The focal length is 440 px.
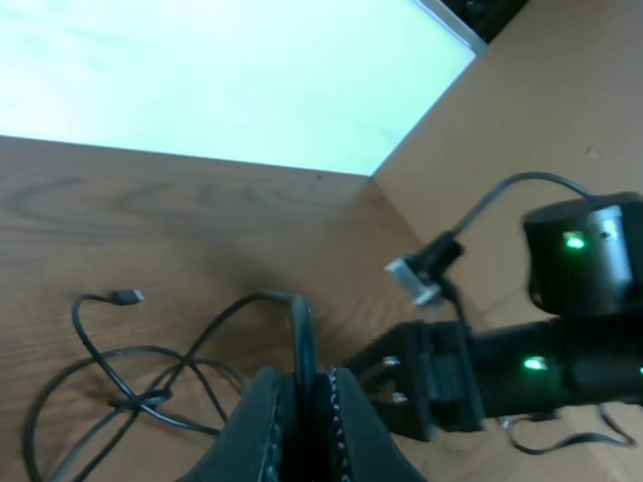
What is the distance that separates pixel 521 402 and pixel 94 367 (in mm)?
330

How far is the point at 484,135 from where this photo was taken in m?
0.929

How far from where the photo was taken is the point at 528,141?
2.875 ft

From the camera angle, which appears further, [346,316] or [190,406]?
[346,316]

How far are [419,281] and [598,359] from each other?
11.5 centimetres

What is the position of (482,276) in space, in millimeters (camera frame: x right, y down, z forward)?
(350, 77, 958)

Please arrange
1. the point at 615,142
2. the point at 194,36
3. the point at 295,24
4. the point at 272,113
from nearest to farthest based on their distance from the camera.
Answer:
the point at 194,36
the point at 295,24
the point at 272,113
the point at 615,142

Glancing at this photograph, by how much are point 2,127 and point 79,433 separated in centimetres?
34.7

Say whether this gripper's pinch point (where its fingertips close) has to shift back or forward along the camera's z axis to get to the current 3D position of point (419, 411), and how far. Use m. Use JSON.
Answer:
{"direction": "forward", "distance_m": 0.140}

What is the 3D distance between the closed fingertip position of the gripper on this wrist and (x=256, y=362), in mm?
402

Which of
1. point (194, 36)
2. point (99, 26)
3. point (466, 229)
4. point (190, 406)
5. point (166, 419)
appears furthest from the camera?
point (466, 229)

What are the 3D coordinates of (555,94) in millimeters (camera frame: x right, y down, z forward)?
(447, -281, 841)

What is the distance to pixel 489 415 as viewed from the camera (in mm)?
270

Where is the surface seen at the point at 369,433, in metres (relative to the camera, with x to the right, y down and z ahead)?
(0.007, 0.029, 0.065)

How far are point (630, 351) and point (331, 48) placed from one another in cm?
58.0

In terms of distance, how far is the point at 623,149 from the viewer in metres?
0.782

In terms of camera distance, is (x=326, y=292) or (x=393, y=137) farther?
(x=393, y=137)

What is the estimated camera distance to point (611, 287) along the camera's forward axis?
240 mm

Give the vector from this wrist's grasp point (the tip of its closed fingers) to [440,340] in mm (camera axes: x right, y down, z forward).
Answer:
(75, 27, 170)

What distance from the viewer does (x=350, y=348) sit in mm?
593

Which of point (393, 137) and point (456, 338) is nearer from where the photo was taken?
point (456, 338)

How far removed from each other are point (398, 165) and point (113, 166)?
2.237ft

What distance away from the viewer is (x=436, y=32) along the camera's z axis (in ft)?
2.630

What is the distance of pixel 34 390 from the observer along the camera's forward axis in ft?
1.062

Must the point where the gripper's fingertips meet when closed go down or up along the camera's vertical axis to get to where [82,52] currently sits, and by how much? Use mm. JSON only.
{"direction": "up", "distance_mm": 235}

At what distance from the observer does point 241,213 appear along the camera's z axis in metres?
0.654

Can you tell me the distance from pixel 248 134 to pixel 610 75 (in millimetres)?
650
